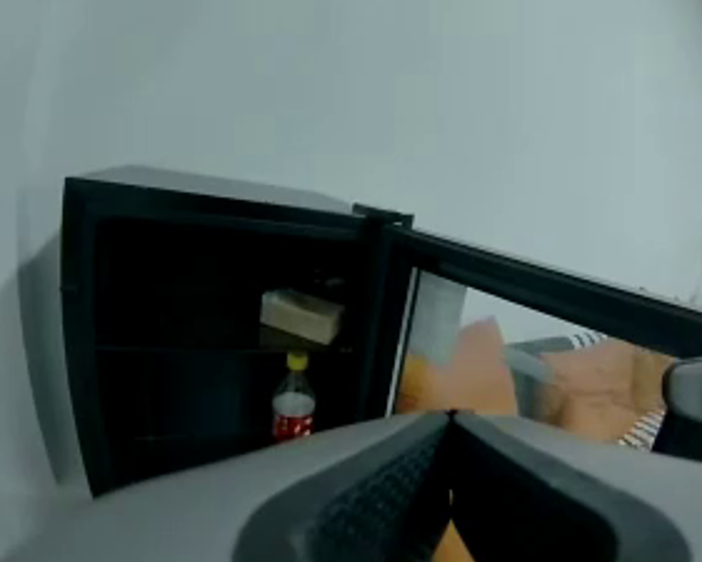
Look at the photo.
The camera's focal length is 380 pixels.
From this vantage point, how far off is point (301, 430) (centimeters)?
54.2 centimeters, roughly.

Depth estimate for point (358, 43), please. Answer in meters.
I'd estimate 0.709 meters.

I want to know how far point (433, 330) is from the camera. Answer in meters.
About 0.442 meters from the camera.

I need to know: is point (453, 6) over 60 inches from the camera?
nope

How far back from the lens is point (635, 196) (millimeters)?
The camera is 1183 millimeters from point (635, 196).

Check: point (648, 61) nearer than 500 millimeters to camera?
nope

